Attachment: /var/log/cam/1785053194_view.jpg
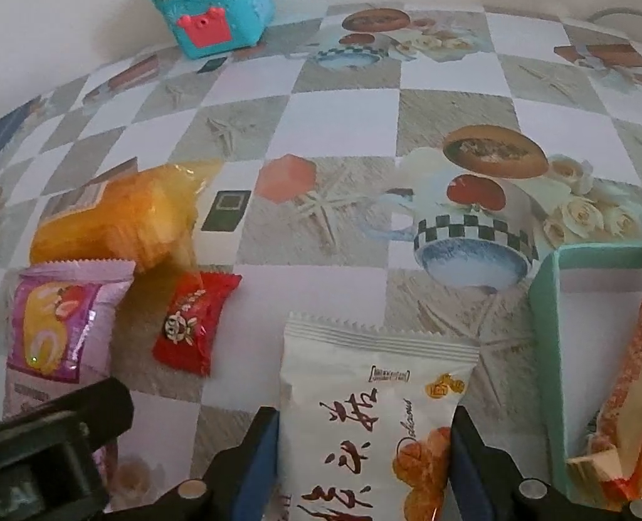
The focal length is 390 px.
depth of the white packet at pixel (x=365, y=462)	9.3 centimetres
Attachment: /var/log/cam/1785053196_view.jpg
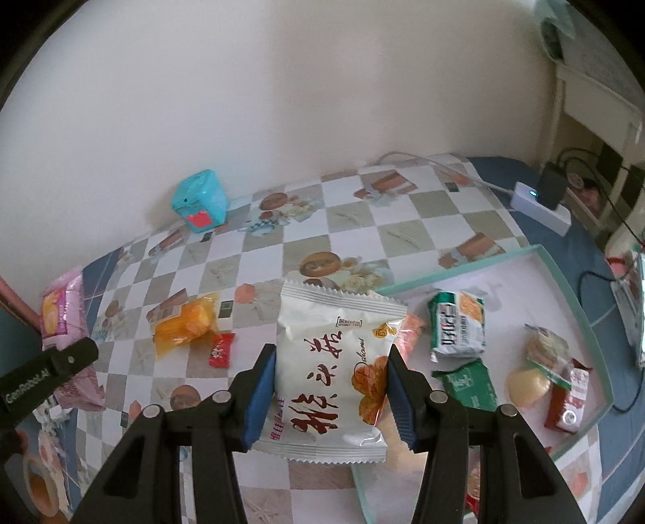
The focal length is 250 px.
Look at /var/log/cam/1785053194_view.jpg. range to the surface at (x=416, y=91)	20.7 centimetres
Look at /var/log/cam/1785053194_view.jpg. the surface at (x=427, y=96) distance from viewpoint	20.3 centimetres
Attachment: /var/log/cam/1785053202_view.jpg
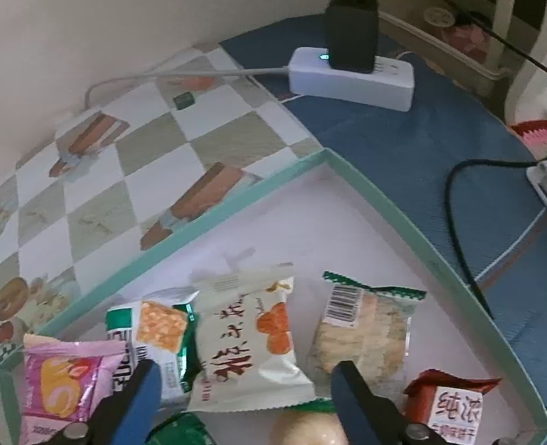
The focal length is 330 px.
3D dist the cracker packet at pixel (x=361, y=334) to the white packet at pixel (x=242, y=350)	6.1 centimetres
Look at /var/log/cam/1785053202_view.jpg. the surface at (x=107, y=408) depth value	7.1 centimetres
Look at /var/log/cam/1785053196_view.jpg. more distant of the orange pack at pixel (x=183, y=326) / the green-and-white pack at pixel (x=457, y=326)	The orange pack
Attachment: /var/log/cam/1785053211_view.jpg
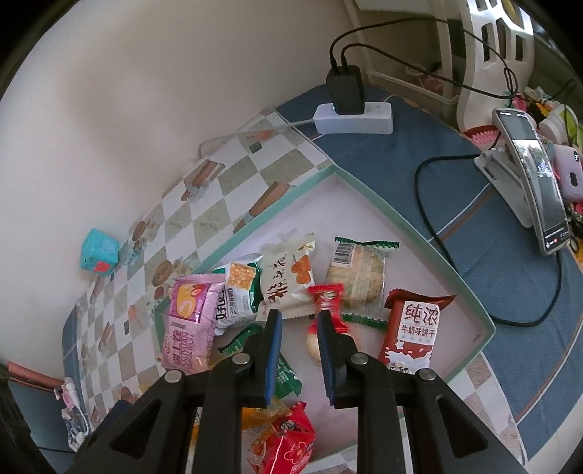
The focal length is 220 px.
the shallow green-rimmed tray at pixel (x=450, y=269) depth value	14.7 centimetres
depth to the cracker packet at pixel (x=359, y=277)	17.8 centimetres
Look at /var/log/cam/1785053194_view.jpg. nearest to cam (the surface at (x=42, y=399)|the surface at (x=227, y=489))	The surface at (x=227, y=489)
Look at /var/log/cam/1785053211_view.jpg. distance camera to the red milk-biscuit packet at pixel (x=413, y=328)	14.3 centimetres
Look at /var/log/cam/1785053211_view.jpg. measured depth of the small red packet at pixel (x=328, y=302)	16.5 centimetres
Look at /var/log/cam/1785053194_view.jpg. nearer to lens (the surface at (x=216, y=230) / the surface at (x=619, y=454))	The surface at (x=619, y=454)
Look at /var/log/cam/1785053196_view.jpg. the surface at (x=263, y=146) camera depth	36.7 centimetres
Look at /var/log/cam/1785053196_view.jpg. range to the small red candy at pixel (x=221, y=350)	25.4 centimetres
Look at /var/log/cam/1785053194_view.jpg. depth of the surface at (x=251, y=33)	27.2 centimetres
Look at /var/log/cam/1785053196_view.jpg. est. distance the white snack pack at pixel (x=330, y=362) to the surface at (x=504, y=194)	42.3 centimetres
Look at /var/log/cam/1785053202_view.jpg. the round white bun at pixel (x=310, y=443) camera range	12.0 centimetres
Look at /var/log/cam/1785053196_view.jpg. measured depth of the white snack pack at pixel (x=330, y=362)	10.2 centimetres
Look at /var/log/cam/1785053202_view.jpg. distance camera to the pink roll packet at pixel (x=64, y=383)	12.3 centimetres
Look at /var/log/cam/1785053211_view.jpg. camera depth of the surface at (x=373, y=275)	17.4 centimetres
